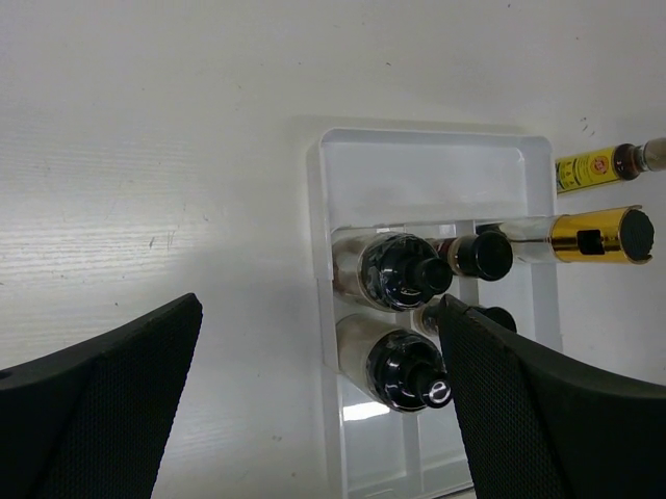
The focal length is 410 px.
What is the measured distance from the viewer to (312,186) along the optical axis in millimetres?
380

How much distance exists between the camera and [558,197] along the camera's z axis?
1.631ft

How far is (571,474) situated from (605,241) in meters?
0.284

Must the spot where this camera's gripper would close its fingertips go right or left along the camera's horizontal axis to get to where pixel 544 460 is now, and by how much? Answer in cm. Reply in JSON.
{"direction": "right", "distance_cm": 4.3}

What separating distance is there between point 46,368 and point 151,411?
34 mm

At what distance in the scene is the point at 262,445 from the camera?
0.376 meters

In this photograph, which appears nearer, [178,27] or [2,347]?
[2,347]

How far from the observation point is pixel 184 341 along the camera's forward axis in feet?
0.435

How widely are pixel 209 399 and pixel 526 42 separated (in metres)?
0.528

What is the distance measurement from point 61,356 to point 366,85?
39.3cm

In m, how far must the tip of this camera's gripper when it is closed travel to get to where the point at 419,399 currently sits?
0.181

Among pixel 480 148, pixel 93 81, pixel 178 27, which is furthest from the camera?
pixel 480 148

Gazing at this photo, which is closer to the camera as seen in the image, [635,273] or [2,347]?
[2,347]

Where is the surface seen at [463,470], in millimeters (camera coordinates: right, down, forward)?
(142, 236, 441)

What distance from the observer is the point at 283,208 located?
386mm

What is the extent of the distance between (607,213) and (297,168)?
0.852 feet

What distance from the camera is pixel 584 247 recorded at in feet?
1.034

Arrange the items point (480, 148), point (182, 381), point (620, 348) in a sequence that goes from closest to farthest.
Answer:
point (182, 381), point (480, 148), point (620, 348)

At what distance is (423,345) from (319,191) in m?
0.158

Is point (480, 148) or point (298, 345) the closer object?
point (298, 345)

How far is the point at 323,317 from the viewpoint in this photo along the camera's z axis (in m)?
0.389

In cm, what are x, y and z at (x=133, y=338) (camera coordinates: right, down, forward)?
(-4.9, 2.1, 10.0)

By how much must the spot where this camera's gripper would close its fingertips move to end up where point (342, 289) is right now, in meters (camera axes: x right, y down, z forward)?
(0.015, 0.015, 0.211)

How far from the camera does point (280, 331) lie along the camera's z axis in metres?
0.383

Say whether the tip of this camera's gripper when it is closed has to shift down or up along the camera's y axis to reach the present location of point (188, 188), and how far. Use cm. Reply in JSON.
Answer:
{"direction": "up", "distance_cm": 7.3}

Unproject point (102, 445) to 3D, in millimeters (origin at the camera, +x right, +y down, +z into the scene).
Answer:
(-49, 41, 85)

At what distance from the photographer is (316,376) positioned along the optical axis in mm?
394
